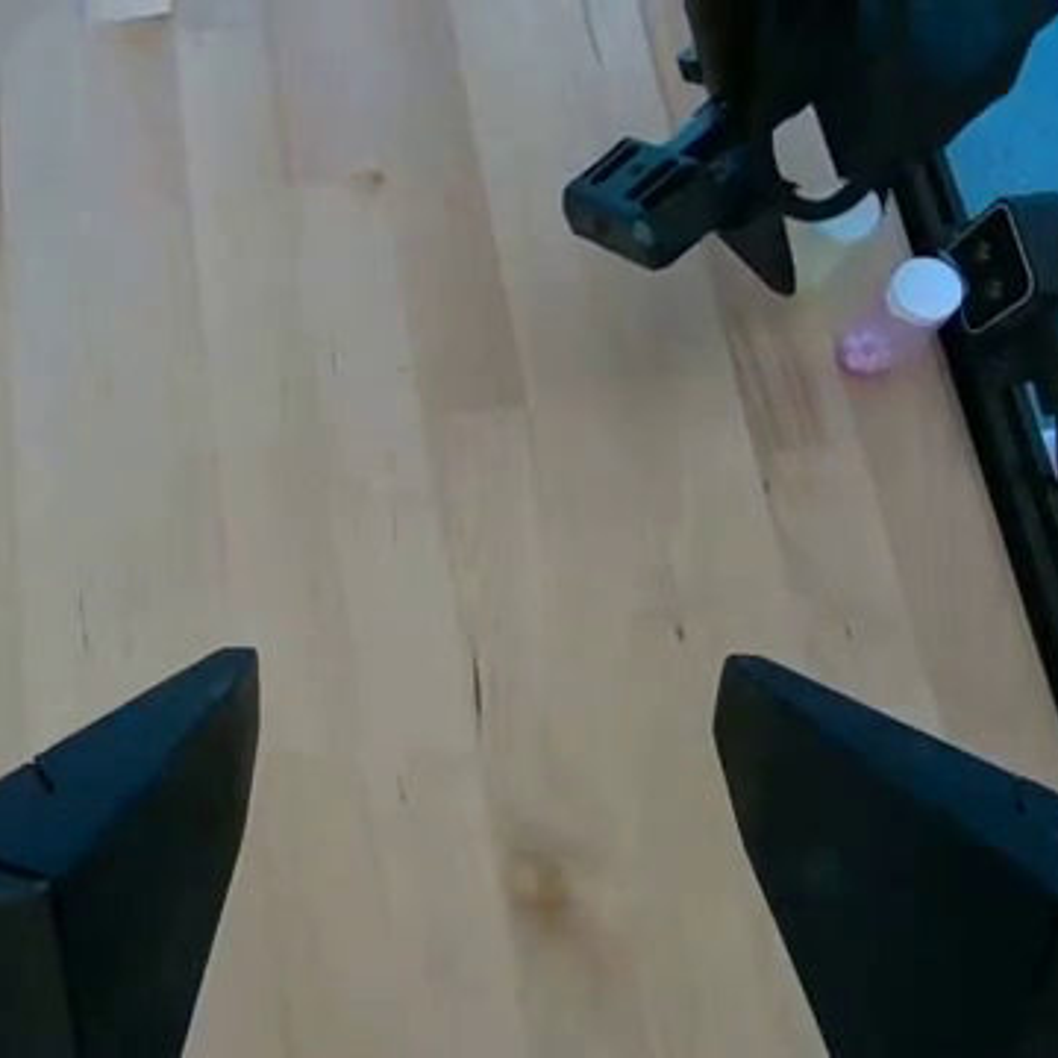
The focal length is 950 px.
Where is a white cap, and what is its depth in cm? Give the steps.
Position in the image: (930, 289)
Edges: (894, 275), (957, 307)
Apparent size = √((957 − 894)² + (307 − 275)²) = 71 px
Actual size ≈ 2.7 cm
Depth = focal length × actual size ÷ apparent size = 950 × 2.7 ÷ 71 = 36.1 cm
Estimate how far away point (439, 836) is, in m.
0.388
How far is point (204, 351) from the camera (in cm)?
44.4
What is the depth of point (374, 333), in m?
0.442
